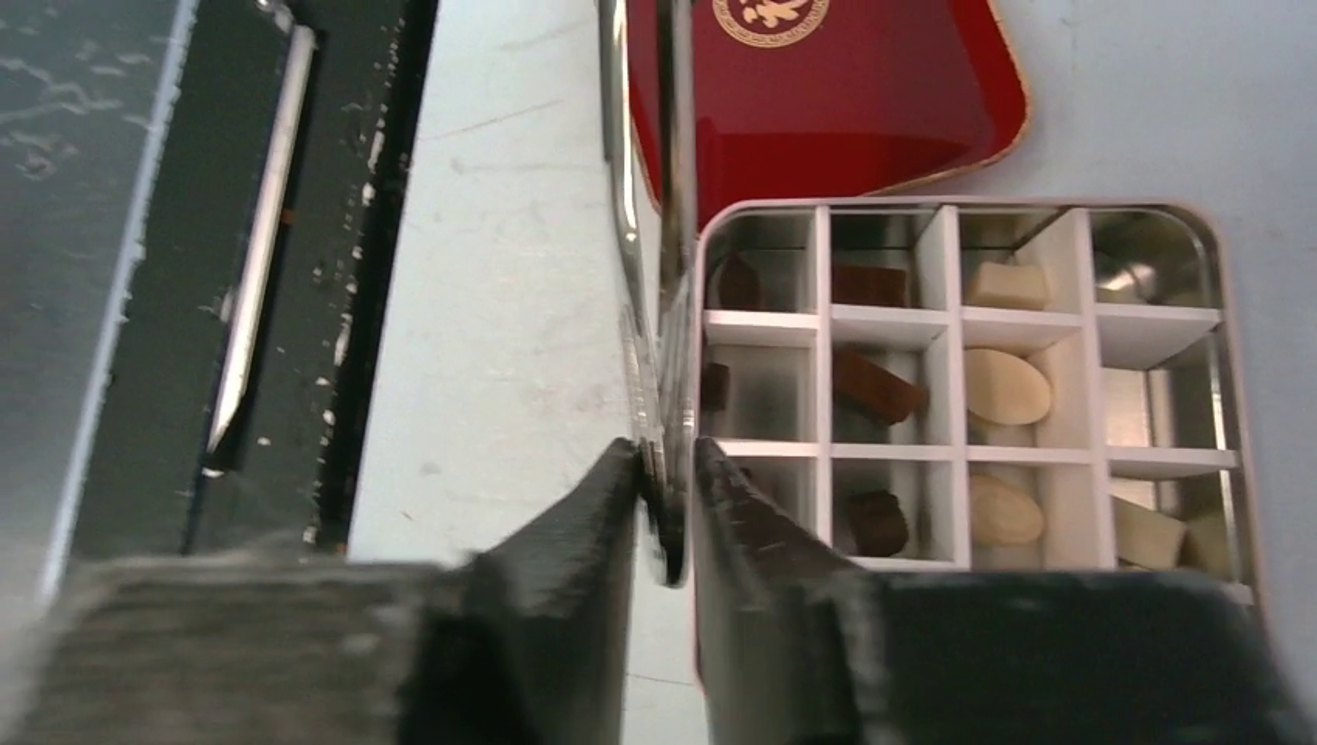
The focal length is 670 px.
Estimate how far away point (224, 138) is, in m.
0.342
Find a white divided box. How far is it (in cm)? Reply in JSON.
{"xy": [1131, 368], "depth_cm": 27.0}
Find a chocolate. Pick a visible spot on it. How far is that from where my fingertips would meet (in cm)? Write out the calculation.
Where the fingertips would meet: at (661, 454), depth ~ 14.9 cm
Chocolate: at (879, 528), depth ~ 25.0 cm
Ahead = object depth - fingertip depth = 25.0 - 14.9 = 10.1 cm
Right of the fingertips ~ 8.1 cm
Down from the fingertips ~ 4.0 cm
Distance = sqrt(ahead**2 + right**2 + down**2) = sqrt(10.1**2 + 8.1**2 + 4.0**2) = 13.6 cm
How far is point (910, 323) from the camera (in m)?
0.241
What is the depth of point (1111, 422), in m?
0.270
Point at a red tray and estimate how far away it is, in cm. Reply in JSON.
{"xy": [862, 100], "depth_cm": 30.8}
